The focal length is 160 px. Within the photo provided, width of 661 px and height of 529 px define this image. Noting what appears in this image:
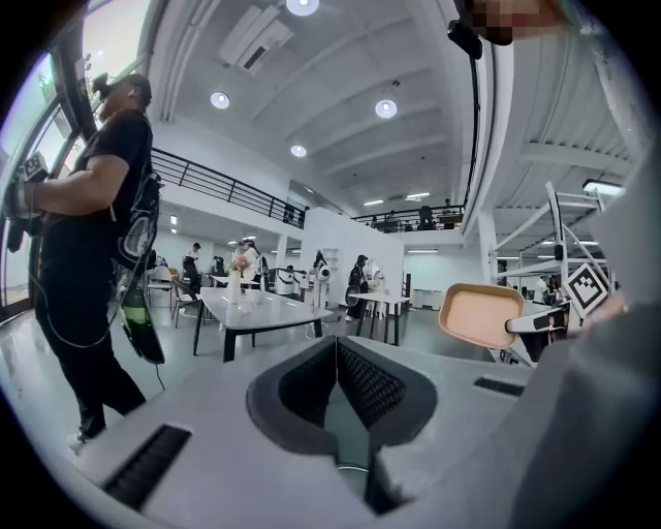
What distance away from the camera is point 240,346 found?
1.60m

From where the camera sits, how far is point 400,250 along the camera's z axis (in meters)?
3.80

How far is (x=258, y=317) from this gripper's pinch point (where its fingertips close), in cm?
68.0

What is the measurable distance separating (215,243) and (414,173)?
10.15 meters

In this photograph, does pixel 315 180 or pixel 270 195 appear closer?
pixel 270 195

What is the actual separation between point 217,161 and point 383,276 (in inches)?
224.21

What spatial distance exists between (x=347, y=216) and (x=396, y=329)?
7.60m

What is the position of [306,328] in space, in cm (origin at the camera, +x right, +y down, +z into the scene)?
(-47.5, 115.5, 254.5)

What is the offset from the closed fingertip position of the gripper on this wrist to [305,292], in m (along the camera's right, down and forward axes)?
(-0.887, 0.924, 4.585)

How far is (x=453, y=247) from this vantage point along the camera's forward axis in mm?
4815

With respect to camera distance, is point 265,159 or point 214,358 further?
point 265,159

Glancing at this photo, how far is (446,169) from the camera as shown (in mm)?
5155

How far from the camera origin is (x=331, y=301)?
456.1cm

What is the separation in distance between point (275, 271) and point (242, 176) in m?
3.20

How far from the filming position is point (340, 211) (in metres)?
8.34

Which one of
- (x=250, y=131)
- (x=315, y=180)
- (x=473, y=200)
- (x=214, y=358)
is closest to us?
(x=214, y=358)

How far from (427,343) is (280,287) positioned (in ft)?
12.68

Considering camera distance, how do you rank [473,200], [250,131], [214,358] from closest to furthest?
1. [214,358]
2. [473,200]
3. [250,131]

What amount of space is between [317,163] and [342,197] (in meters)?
2.31

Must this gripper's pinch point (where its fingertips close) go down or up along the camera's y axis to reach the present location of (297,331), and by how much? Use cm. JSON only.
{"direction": "down", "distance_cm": 107.6}

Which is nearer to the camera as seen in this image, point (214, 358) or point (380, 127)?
point (214, 358)

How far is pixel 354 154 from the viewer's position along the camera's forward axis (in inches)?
220.11

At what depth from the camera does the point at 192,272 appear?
8.618 feet

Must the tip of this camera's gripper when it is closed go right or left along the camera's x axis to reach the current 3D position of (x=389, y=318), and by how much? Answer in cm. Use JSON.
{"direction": "right", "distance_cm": 141.2}

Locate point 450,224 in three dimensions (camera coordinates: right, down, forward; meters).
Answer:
(3.848, -1.203, 4.366)

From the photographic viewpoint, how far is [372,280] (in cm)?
392.3

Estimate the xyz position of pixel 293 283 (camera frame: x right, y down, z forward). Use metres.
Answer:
(-1.271, 0.714, 4.845)
